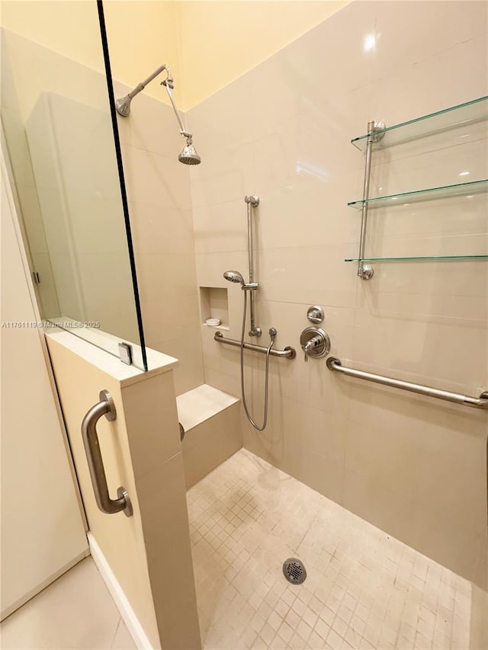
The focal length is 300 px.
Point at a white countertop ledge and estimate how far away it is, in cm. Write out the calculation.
Pixel: (113, 361)
Edge pixels: (46, 338), (171, 369)
Apparent size = sqrt((171 - 46)^2 + (369 - 338)^2) = 129 px
Physical size: about 34.1 cm
Depth = focal length * physical size / apparent size = 300 * 34.1 / 129 = 79.3 cm
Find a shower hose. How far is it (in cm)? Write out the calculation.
Pixel: (265, 373)
Edge pixels: (245, 291), (259, 430)
Apparent size = sqrt((259 - 245)^2 + (430 - 291)^2) = 140 px
Physical size: about 70.2 cm
Depth = focal length * physical size / apparent size = 300 * 70.2 / 140 = 150.4 cm
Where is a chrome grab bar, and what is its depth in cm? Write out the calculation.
Pixel: (97, 457)
Edge pixels: (100, 392), (110, 513)
Apparent size = sqrt((110 - 100)^2 + (513 - 392)^2) = 121 px
Physical size: about 30.4 cm
Depth = focal length * physical size / apparent size = 300 * 30.4 / 121 = 75.4 cm
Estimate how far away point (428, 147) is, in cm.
100.2
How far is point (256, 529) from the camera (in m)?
1.417
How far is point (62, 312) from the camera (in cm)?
120.2
